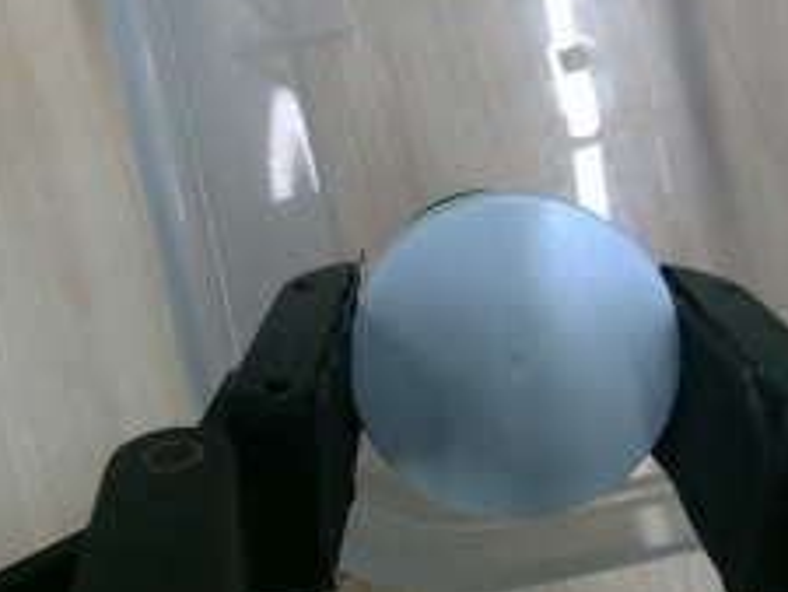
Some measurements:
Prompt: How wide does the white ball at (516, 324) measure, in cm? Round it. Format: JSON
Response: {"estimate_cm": 4}

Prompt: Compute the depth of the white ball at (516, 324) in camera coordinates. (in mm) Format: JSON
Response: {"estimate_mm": 85}

